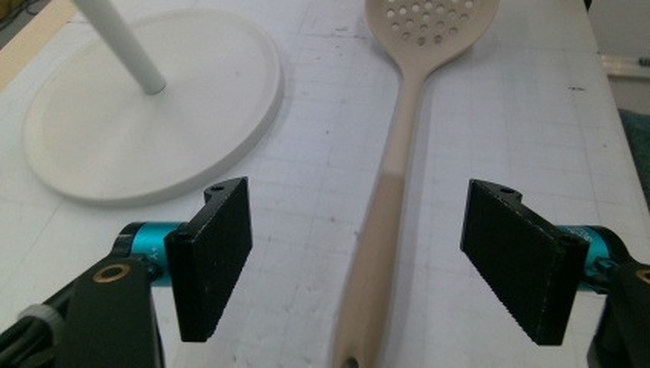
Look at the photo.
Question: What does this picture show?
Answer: A gripper with two black jaws is over a white surface, with a beige perforated spoon between the jaws and a round white base with an upright pole to the left.

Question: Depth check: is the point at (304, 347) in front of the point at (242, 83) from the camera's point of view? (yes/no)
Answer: Yes.

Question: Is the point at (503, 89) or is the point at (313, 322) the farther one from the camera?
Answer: point at (503, 89)

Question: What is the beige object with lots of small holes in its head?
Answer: It is a slotted kitchen spoon or skimmer.

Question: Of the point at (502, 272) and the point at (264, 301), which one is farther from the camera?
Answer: point at (264, 301)

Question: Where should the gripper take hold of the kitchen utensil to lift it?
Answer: Close the jaws around the middle of its long handle, where it is narrow and lies between them.

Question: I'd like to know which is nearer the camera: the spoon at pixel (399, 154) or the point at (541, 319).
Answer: point at (541, 319)

